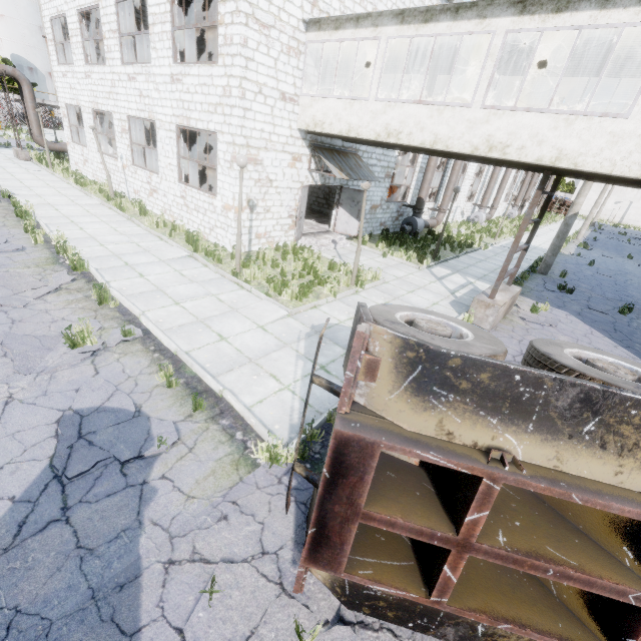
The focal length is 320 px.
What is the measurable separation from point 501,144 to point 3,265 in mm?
13149

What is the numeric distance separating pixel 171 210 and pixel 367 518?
15.3 metres

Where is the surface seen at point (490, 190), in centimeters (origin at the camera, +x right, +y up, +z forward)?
(1519, 1160, 2867)

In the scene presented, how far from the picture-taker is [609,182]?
888cm

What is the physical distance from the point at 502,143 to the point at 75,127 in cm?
2573

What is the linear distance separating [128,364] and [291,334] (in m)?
3.41

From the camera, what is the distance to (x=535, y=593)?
2.82m

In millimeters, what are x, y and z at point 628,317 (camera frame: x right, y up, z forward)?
(12417, 101, 12922)

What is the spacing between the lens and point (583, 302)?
45.1 feet

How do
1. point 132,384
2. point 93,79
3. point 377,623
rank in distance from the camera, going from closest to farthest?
point 377,623 → point 132,384 → point 93,79

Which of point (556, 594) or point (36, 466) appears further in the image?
point (36, 466)

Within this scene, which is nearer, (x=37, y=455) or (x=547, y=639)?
(x=547, y=639)

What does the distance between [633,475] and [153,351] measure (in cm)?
685

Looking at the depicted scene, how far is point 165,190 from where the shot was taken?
14.3m

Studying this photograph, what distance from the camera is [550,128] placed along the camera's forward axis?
7293 mm

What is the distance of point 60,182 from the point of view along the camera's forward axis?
59.0 feet

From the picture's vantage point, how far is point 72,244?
10.4 m

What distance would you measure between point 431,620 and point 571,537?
148 centimetres

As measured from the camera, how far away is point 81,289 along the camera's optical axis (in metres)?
7.96

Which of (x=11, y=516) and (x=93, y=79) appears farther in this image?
(x=93, y=79)

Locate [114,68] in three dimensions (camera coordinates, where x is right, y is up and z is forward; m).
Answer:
(-9.25, 11.32, 14.40)

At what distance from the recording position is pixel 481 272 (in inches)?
606

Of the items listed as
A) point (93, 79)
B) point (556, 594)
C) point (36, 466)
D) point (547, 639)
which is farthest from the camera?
point (93, 79)
